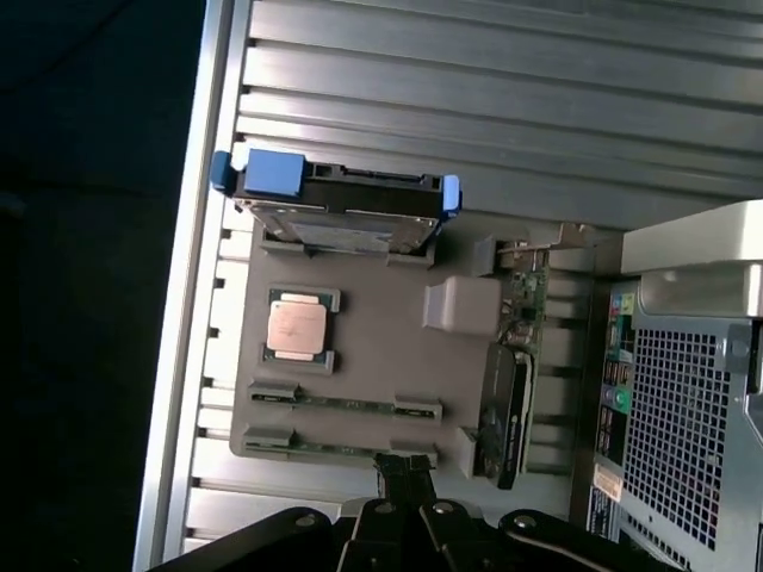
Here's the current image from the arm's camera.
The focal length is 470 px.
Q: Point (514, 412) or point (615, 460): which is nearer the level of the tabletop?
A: point (615, 460)
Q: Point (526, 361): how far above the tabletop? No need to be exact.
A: 8 centimeters
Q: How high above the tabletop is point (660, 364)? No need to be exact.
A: 8 centimeters
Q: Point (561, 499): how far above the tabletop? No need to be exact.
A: 0 centimeters
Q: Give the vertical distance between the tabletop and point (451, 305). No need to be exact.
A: 15 centimeters
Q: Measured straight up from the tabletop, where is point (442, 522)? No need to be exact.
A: 28 centimeters
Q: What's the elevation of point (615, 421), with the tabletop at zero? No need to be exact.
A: 4 centimeters
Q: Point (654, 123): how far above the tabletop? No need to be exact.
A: 0 centimeters
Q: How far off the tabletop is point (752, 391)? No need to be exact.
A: 15 centimeters
